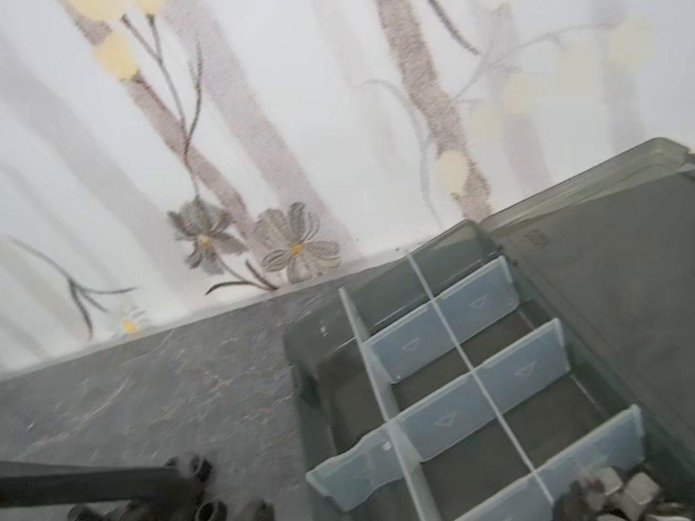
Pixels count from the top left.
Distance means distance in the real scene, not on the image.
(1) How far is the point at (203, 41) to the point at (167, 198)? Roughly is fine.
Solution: Approx. 18 cm.
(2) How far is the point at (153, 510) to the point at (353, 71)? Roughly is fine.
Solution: Approx. 37 cm.
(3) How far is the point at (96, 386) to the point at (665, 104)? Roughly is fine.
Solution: Approx. 69 cm.
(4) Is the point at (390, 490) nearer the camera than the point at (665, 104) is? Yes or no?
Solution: Yes.
